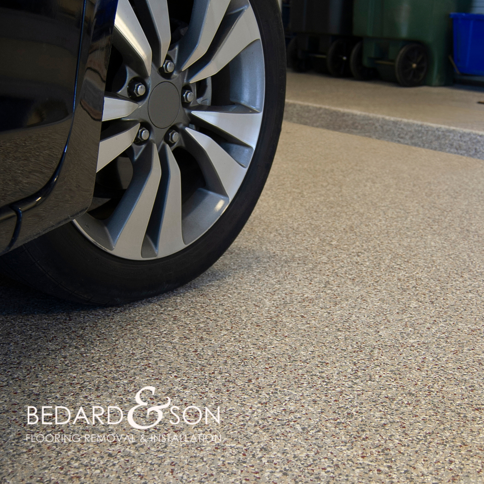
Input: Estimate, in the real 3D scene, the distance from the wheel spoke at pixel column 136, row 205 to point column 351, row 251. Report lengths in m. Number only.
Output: 0.5
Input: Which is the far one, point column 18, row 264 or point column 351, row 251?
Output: point column 351, row 251
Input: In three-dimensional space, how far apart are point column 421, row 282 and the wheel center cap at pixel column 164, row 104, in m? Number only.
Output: 0.5
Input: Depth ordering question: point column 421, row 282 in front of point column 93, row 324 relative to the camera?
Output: No.
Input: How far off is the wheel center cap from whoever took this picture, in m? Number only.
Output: 1.3
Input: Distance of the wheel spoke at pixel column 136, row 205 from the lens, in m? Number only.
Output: 1.3
